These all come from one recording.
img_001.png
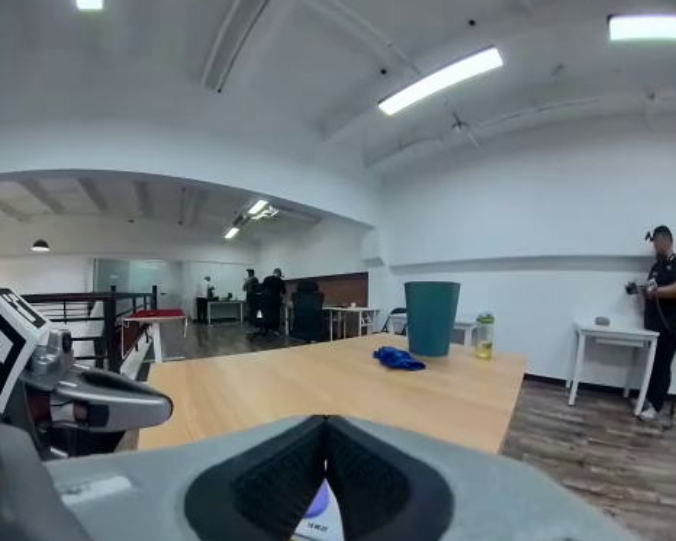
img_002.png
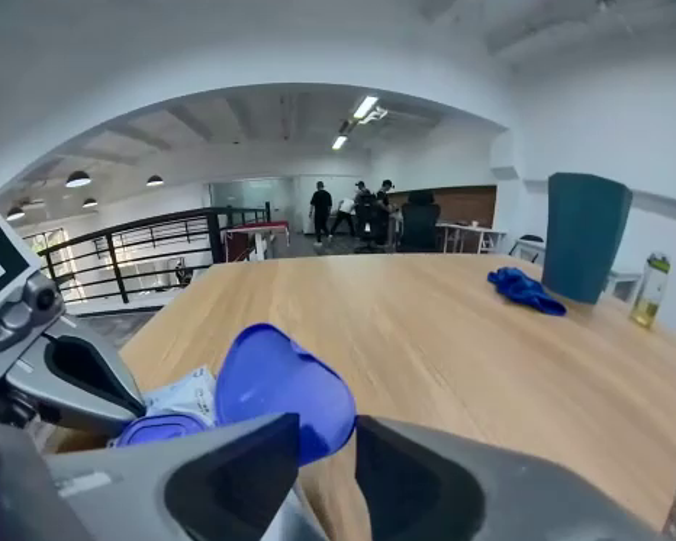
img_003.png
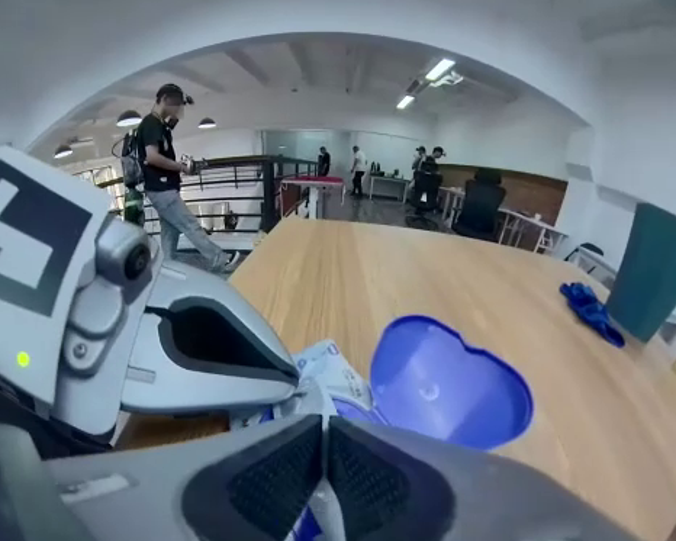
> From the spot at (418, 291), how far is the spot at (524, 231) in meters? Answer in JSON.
{"value_m": 3.77}
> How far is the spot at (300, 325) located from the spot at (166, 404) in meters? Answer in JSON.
{"value_m": 0.16}
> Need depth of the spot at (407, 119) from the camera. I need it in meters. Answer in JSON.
{"value_m": 4.97}
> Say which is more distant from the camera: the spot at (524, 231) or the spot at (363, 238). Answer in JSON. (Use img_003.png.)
{"value": "spot at (524, 231)"}
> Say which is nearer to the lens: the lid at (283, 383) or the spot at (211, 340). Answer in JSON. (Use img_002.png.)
{"value": "lid at (283, 383)"}
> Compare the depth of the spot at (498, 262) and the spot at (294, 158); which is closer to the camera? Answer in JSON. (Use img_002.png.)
{"value": "spot at (498, 262)"}
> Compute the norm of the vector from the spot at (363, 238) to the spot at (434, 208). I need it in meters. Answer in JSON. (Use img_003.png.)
{"value_m": 3.80}
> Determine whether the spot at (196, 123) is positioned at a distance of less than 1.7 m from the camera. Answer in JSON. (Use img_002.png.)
{"value": false}
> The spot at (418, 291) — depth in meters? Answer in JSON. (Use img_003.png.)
{"value_m": 0.32}
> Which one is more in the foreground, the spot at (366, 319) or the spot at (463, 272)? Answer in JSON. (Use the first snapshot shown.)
{"value": "spot at (463, 272)"}
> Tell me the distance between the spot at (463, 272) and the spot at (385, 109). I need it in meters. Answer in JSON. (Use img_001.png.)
{"value_m": 2.16}
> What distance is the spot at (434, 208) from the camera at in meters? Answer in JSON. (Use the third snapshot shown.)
{"value_m": 3.77}
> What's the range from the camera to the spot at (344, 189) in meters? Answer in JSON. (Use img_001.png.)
{"value_m": 3.24}
